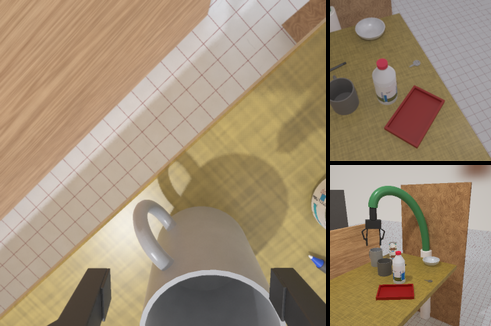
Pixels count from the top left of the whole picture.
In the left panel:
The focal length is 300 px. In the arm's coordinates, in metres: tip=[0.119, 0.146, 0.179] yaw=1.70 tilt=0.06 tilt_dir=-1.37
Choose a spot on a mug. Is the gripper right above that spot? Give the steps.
Mug: at (197, 255)
Where the gripper would land: (187, 203)
Gap right in the image ≈ 0.006 m
Gap up in the image ≈ -0.003 m
Image right, in the arm's axes = (cos(yaw), sin(yaw)) = (cos(1.70), sin(1.70)) = (-0.129, 0.992)
Image up, in the arm's axes = (-sin(yaw), cos(yaw)) = (-0.992, -0.129)
Move = gap right × image right + gap up × image up = 0.006 × (-0.129, 0.992) + (-0.003) × (-0.992, -0.129) = (0.002, 0.006) m
Target = tip + move = (0.119, 0.146) + (0.002, 0.006) = (0.121, 0.152) m
Length of the move = √(0.002² + 0.006²) = 0.006 m
Lined up (within 0.02 m)? 0.006 < 0.02, so yes
